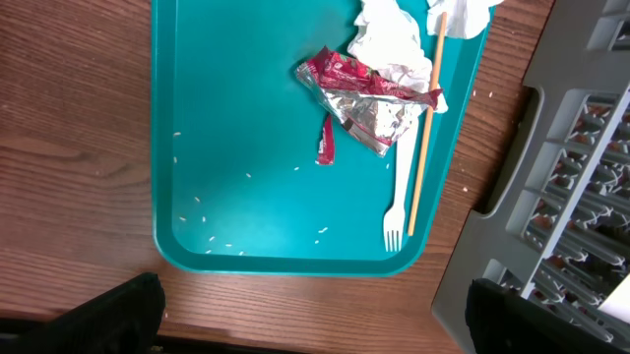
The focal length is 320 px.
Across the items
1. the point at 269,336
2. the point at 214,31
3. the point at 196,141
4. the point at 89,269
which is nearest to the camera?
the point at 214,31

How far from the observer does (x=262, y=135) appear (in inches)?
12.46

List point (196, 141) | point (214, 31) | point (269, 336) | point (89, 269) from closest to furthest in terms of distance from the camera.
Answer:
1. point (214, 31)
2. point (196, 141)
3. point (89, 269)
4. point (269, 336)

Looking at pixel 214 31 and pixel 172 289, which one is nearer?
pixel 214 31

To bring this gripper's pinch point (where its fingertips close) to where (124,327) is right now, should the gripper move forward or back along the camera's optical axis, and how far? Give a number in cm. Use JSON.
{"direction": "back", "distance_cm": 1.8}

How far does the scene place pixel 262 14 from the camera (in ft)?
0.92

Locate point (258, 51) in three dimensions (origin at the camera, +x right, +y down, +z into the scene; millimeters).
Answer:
(-53, -115, 291)

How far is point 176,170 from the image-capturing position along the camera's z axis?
31.3 cm

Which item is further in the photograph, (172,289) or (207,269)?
(172,289)

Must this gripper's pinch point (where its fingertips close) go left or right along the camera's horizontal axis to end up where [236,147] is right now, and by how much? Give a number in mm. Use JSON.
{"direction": "left", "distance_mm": 78}

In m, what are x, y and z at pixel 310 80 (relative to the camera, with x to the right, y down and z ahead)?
(-0.005, -0.086, 0.282)

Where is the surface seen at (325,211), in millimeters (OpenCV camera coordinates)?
(10, 38, 357)

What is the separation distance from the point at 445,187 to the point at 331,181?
142 mm

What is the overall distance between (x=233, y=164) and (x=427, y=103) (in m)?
0.19

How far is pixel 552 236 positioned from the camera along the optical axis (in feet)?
0.98

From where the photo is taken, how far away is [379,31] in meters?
0.28

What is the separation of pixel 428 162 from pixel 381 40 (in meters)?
0.15

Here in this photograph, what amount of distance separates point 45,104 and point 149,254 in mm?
170

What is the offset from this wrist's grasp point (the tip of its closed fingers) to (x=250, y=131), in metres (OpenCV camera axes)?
(-0.064, -0.079, 0.218)

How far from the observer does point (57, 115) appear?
0.925 ft

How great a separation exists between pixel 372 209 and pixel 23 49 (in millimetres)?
354

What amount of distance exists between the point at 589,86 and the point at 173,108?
1.244 ft

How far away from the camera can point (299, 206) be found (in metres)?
0.35

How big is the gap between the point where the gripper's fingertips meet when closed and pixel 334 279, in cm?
31.8

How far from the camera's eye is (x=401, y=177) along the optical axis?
0.35 metres

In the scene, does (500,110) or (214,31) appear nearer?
(214,31)

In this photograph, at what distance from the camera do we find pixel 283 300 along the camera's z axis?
0.40 m
